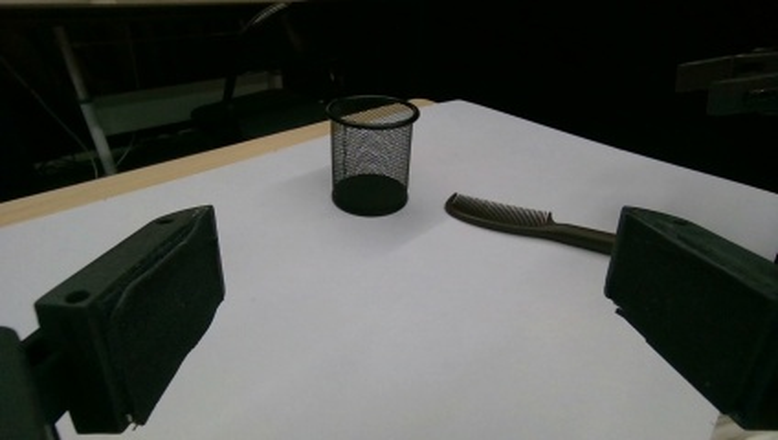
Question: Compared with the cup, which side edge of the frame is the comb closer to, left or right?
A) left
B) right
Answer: B) right

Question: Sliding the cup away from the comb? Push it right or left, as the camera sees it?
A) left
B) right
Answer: A) left

